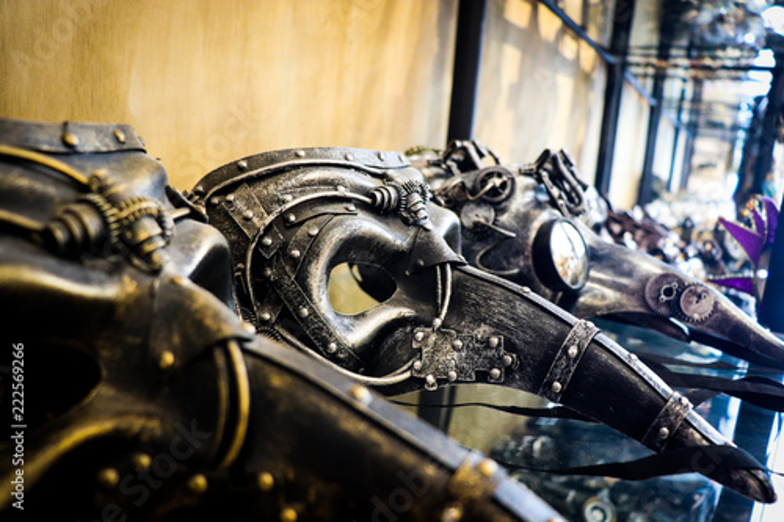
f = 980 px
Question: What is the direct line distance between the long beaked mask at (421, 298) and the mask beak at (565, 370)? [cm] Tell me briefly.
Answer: Best guess: 7.2cm.

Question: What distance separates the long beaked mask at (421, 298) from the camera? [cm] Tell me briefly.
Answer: 44.4cm.

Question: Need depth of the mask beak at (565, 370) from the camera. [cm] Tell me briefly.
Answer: Looks like 42.2cm.

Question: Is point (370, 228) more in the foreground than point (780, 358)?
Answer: Yep.

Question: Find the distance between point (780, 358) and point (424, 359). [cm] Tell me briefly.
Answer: Looks like 24.4cm.

